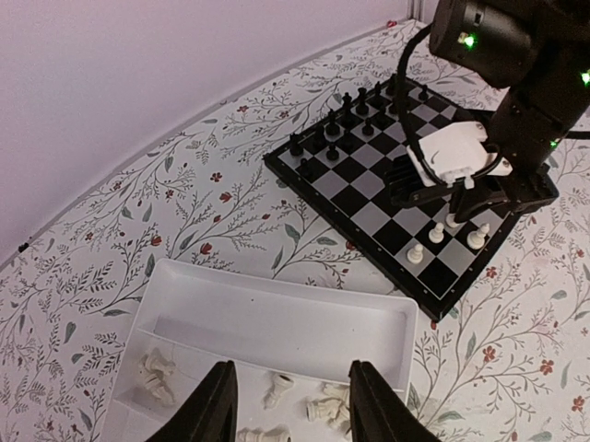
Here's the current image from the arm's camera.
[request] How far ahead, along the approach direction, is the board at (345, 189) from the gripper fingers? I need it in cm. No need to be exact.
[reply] ~27 cm
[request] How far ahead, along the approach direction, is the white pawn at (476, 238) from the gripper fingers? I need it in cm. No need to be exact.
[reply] ~19 cm
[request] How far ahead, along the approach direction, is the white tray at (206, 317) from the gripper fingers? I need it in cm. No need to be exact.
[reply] ~17 cm
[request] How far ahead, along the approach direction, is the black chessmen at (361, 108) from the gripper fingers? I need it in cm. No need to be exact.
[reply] ~37 cm
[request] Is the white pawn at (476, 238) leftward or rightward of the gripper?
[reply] Right
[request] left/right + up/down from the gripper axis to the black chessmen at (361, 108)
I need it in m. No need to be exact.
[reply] 0.09 m to the right, 0.05 m up
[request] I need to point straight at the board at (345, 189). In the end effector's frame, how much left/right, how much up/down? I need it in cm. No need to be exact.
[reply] 6 cm to the right, 4 cm down
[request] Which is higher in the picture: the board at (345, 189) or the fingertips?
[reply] The board at (345, 189)
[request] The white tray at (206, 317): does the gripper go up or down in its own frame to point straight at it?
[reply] Down
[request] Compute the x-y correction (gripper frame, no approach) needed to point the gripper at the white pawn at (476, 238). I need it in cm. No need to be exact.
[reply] 19 cm to the right, 6 cm down
